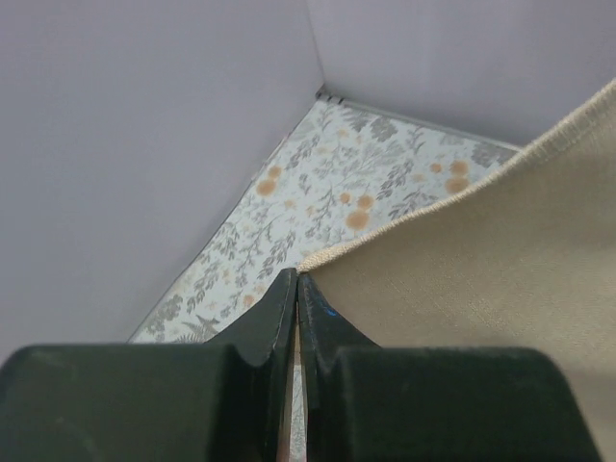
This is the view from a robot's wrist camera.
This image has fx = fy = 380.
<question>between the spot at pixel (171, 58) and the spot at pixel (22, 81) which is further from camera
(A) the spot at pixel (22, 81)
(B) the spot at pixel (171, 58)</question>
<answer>(B) the spot at pixel (171, 58)</answer>
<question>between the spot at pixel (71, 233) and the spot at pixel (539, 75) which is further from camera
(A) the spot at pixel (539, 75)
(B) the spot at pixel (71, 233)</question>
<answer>(A) the spot at pixel (539, 75)</answer>
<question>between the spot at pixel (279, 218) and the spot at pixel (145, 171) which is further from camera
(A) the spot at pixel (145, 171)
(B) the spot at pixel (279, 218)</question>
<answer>(B) the spot at pixel (279, 218)</answer>
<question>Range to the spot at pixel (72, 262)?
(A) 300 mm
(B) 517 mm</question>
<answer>(B) 517 mm</answer>
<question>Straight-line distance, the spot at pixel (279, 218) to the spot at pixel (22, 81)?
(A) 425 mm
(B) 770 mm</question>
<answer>(A) 425 mm</answer>
